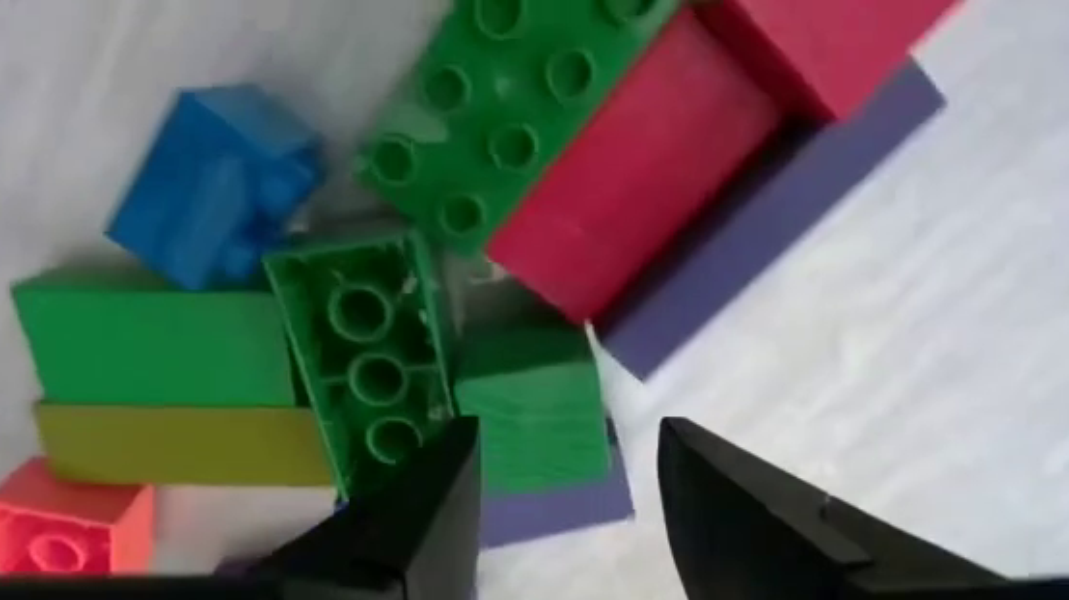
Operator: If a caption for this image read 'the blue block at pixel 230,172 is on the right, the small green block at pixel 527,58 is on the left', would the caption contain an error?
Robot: yes
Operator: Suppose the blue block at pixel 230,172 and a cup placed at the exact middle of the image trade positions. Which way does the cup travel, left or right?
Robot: left
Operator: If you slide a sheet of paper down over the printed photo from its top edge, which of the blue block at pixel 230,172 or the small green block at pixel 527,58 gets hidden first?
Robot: the small green block
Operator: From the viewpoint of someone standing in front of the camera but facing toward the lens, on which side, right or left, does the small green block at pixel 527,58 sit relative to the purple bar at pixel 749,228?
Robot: right
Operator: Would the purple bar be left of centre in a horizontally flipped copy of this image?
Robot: yes
